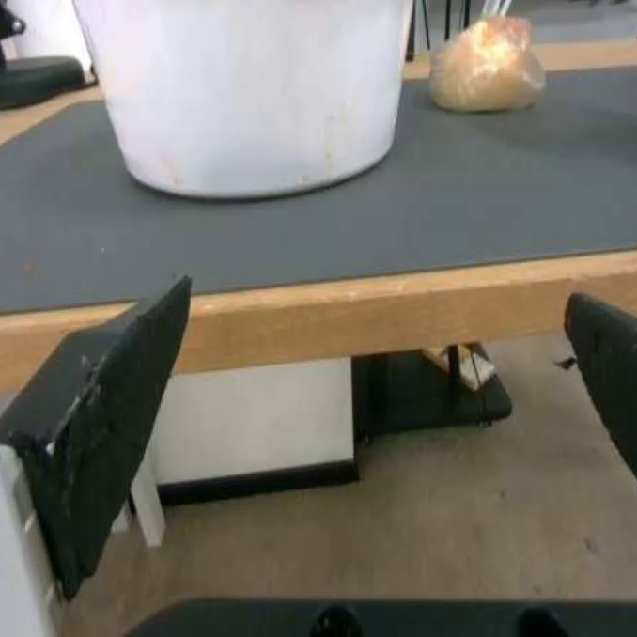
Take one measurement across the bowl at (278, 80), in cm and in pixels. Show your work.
Real span ≈ 18.8 cm
Edge pixels: (99, 80), (401, 80)
Span in pixels = 401 − 99 = 302 px
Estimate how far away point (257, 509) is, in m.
1.113
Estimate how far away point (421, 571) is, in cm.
98.8
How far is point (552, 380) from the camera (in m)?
1.406
